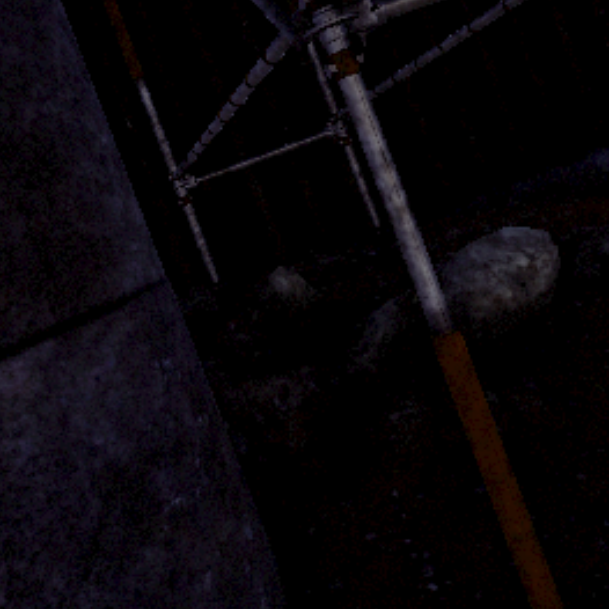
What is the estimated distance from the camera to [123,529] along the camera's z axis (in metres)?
2.39

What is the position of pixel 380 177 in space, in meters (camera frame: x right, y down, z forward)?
(0.21, -0.39, 2.27)

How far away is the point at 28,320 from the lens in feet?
7.35

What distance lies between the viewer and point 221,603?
273cm

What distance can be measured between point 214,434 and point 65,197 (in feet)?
3.96

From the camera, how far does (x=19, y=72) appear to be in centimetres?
246

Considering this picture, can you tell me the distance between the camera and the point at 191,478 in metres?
2.78

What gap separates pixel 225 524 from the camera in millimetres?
2928

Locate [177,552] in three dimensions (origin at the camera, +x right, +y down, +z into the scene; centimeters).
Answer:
(-46, 84, 258)

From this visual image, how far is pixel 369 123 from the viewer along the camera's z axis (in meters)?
2.24

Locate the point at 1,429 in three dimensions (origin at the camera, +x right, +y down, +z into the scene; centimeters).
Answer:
(-90, 36, 210)

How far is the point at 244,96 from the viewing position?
3.29m

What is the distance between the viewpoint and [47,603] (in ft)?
6.98

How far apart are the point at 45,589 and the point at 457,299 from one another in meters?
3.19
